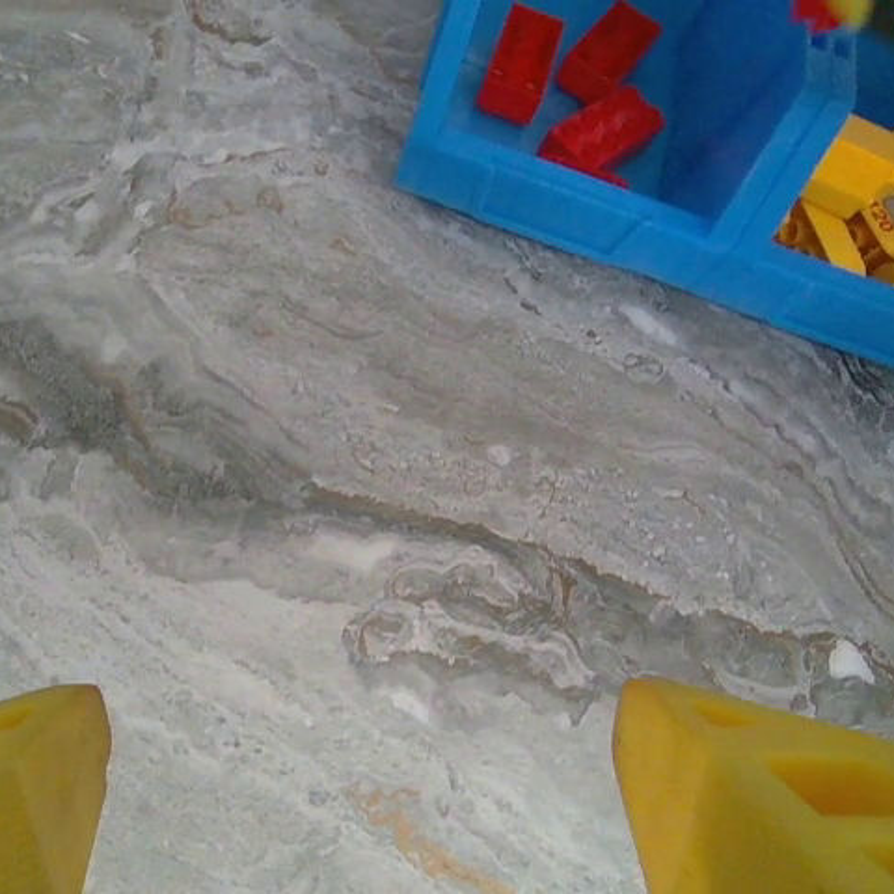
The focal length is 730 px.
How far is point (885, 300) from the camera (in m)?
0.327
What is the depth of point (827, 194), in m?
0.360
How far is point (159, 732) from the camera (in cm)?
26.7
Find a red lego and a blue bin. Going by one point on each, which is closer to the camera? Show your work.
Red lego: pixel (511, 92), depth ≈ 38.1 cm
Blue bin: pixel (755, 94), depth ≈ 32.2 cm
Depths: 32.2 < 38.1
Answer: blue bin
